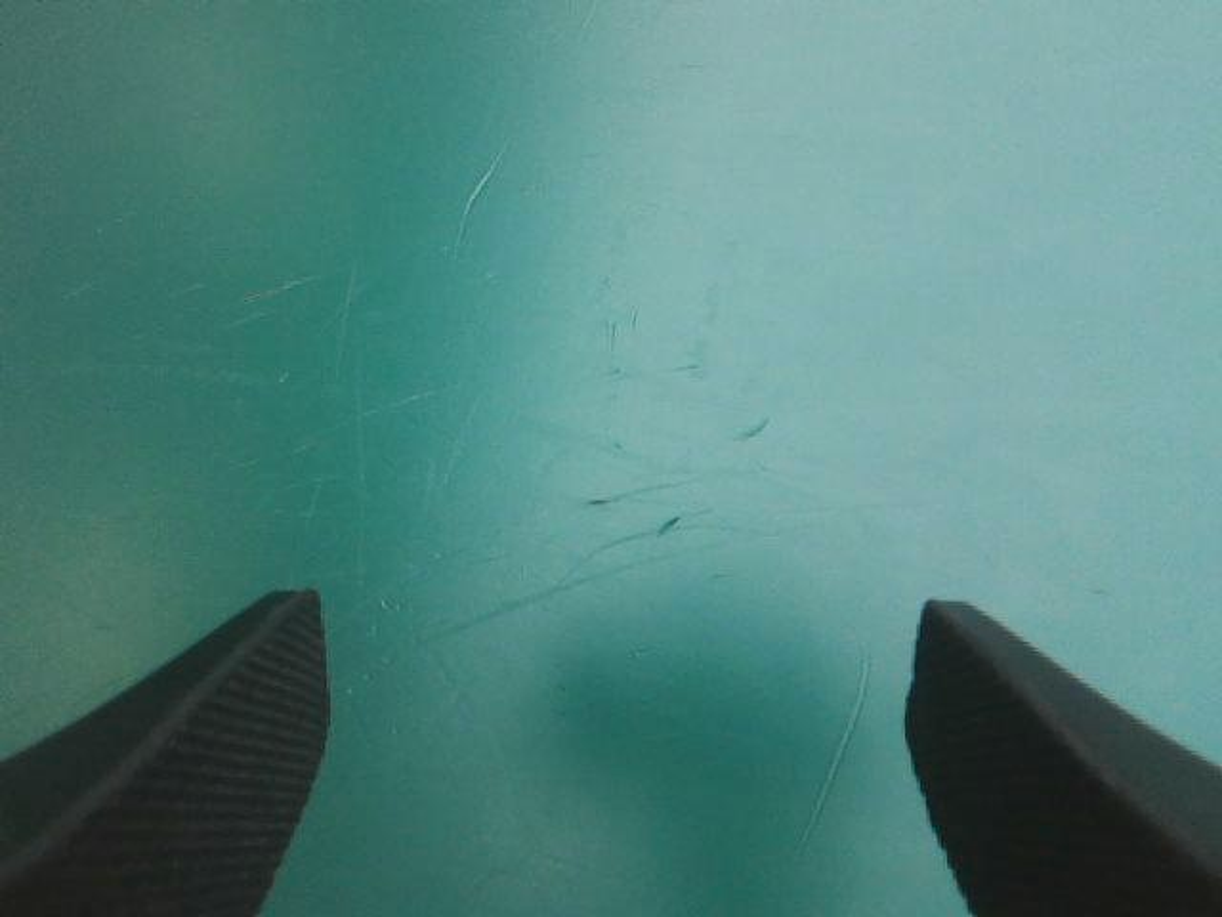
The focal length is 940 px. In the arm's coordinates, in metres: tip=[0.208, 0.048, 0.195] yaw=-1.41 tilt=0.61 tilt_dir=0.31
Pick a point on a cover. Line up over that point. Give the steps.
Cover: at (631, 478)
Spot straight below the gripper: (659, 653)
Gap right in the picture ≈ -0.008 m
Gap up in the picture ≈ 0.045 m
Picture right, in the arm's axes = (cos(yaw), sin(yaw)) = (cos(-1.41), sin(-1.41)) = (0.160, -0.987)
Picture up, in the arm's axes = (-sin(yaw), cos(yaw)) = (0.987, 0.160)
Move = gap right × picture right + gap up × picture up = -0.008 × (0.160, -0.987) + 0.045 × (0.987, 0.160) = (0.043, 0.015) m
New position = tip + move = (0.208, 0.048) + (0.043, 0.015) = (0.251, 0.063) m
Length of the move = √(0.043² + 0.015²) = 0.046 m
Lined up to begin with (within 0.02 m)? 0.046 ≥ 0.02, so no
